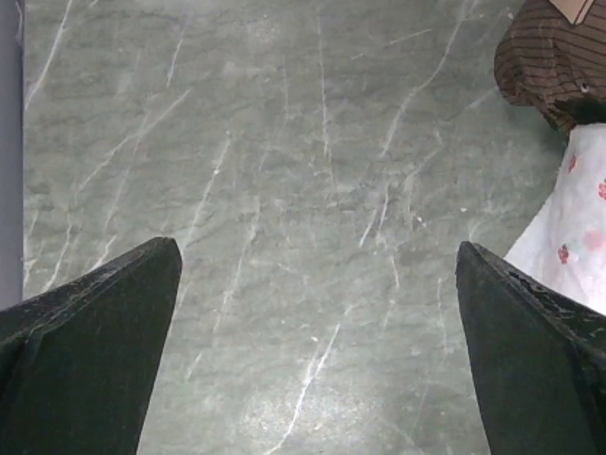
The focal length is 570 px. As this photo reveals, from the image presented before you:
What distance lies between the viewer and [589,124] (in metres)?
0.267

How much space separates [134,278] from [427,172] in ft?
0.804

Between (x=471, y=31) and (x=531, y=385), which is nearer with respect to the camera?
(x=531, y=385)

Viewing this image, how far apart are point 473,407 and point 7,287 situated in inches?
11.78

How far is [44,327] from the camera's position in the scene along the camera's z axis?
9.1cm

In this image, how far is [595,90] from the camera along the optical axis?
0.822 ft

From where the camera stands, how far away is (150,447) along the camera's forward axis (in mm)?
372

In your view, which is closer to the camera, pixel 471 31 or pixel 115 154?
pixel 471 31

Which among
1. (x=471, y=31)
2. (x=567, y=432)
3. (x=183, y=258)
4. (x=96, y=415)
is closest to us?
(x=567, y=432)

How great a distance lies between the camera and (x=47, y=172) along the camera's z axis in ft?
1.197

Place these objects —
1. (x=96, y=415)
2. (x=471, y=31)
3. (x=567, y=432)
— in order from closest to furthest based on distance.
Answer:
(x=567, y=432)
(x=96, y=415)
(x=471, y=31)

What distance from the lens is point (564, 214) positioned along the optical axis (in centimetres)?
27.5

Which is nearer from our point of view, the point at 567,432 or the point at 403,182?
the point at 567,432

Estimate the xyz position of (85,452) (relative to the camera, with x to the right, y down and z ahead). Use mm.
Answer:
(-37, 38, 103)

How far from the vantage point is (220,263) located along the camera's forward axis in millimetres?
356

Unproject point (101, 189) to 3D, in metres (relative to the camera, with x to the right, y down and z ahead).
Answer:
(-0.125, -0.024, 0.362)

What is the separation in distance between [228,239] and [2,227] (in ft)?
0.472

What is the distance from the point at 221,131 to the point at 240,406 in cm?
17.0

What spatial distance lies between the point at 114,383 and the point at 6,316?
1.01 inches

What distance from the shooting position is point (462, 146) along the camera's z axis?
333 millimetres

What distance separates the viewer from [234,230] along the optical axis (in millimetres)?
354

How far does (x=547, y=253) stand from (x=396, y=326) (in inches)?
4.05

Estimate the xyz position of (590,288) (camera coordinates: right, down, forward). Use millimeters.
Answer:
(131, 28, 252)
